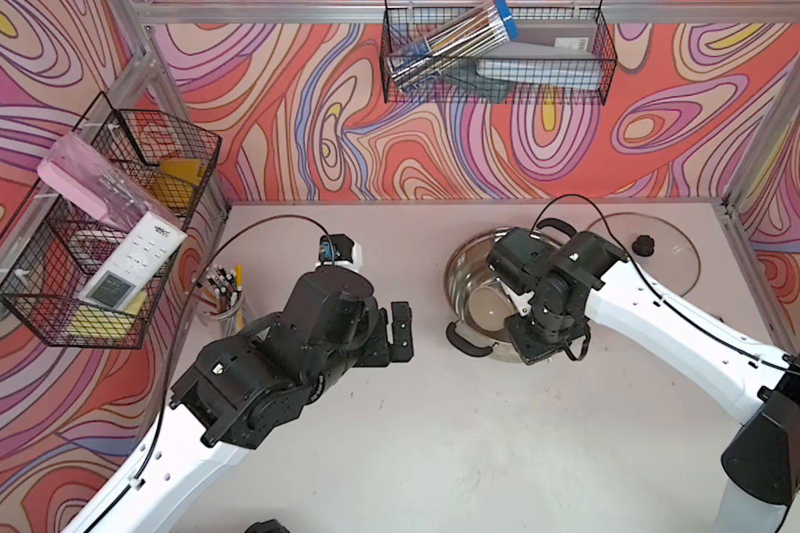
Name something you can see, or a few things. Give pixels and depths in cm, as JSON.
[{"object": "white calculator device", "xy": [129, 267], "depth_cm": 69.8}, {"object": "tube of pencils blue cap", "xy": [464, 39], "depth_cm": 80.0}, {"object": "yellow sticky notes pad", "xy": [96, 322], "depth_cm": 66.0}, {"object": "yellow object in basket", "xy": [174, 184], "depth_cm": 79.5}, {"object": "clear pen holder cup", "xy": [216, 289], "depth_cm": 86.1}, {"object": "white grey box in basket", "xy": [541, 52], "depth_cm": 90.1}]
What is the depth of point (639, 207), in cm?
123.0
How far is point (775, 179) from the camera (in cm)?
111.4
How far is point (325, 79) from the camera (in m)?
1.03
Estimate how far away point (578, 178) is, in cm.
122.8
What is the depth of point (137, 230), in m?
0.69
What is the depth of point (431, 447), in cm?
87.6
